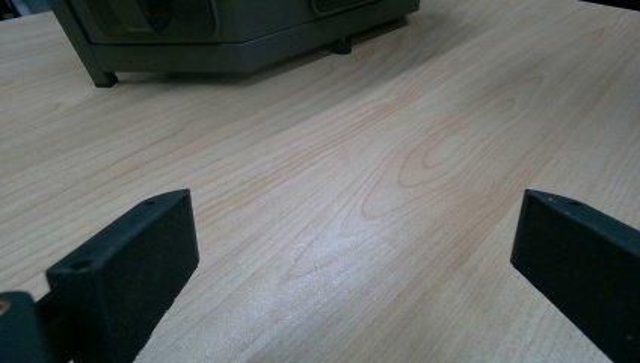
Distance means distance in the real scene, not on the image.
Input: How far is it from point 97,161 over to point 92,83? Tell me briefly.
Output: It's about 8.9 cm.
Input: What depth would a depth sensor at the camera report for point 254,324? Tell me briefly.
Output: Close to 9.0 cm.
Input: Estimate the camera's range to point 393,253. Tell me briefly.
Output: Maybe 10.7 cm.
Input: the depth at point 447,194? Tell me briefly.
Output: 12.6 cm, roughly.
Input: What's the camera's distance to point 150,121? Tell me briefly.
Output: I'd say 16.9 cm.
